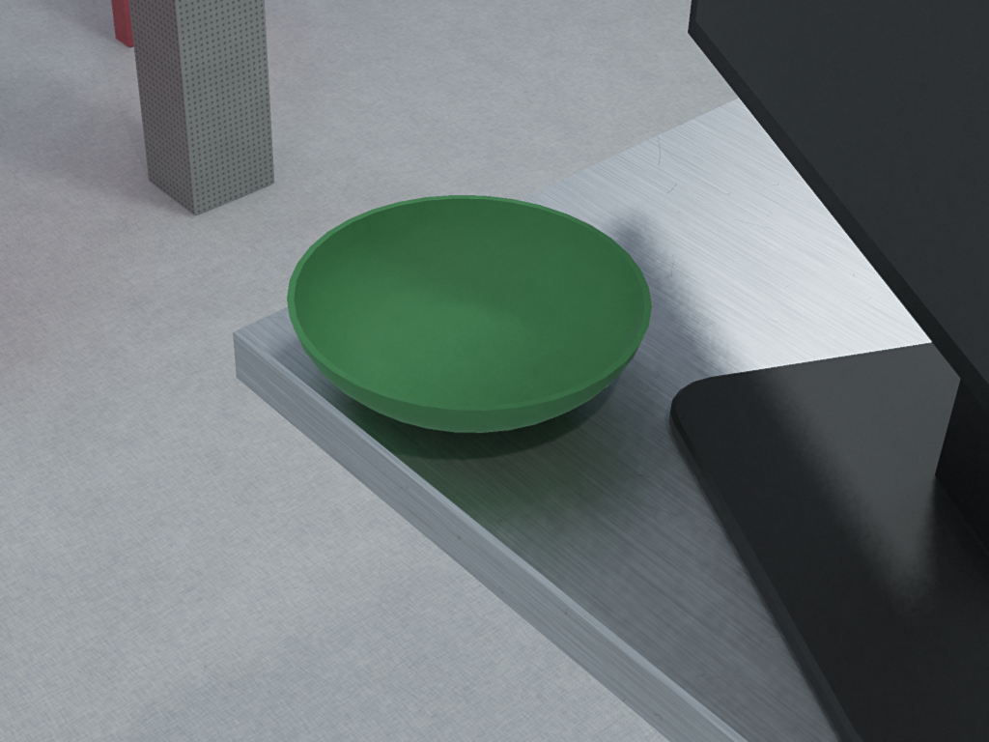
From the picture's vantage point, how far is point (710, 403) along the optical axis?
0.70 metres

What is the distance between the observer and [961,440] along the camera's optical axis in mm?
647

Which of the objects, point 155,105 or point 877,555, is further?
point 155,105

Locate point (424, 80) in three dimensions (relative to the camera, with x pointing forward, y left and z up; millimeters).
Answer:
(2484, 104, 433)

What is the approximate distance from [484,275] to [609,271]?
0.06 metres

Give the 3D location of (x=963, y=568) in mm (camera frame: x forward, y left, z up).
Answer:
(631, -178, -75)

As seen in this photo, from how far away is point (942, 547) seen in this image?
639 millimetres

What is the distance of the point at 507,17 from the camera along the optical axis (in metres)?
2.65

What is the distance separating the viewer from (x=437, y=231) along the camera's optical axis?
2.522ft

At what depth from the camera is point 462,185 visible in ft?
7.42

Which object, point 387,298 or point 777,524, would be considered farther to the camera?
point 387,298

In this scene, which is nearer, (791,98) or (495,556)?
(495,556)

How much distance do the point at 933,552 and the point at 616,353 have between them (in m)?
0.16

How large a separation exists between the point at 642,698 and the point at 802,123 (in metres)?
0.26

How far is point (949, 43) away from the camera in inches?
23.36

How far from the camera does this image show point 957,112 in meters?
0.59

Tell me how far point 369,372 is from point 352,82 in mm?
1813
